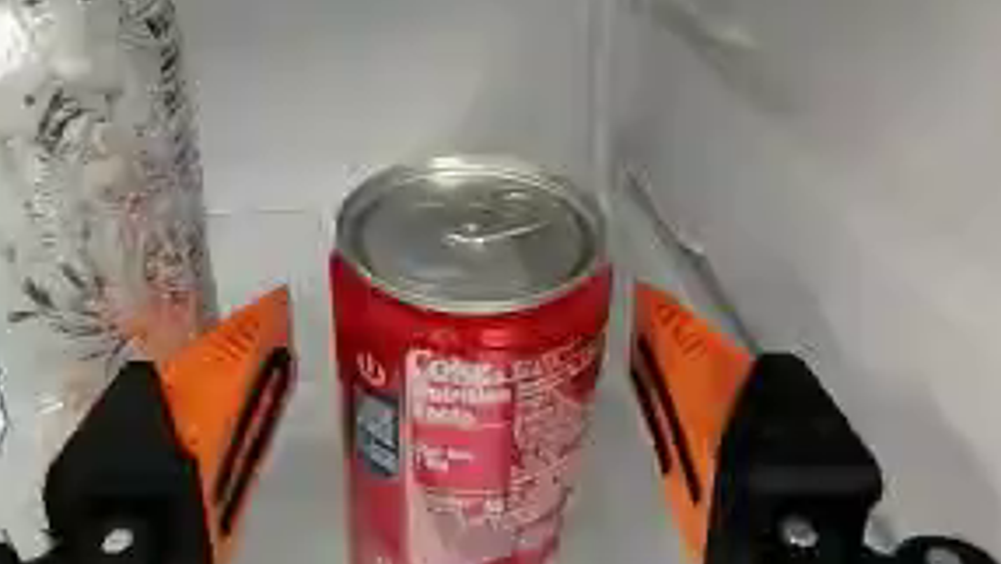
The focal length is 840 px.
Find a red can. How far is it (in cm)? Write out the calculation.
Location: (470, 260)
Edge pixels: (344, 406), (589, 406)
Apparent size = 589 - 344 = 245 px
Actual size ~ 4.9 cm
Depth = focal length * actual size / apparent size = 840 * 4.9 / 245 = 16.8 cm
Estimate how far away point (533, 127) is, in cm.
39.3
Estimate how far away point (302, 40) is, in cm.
35.4
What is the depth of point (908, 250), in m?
0.21
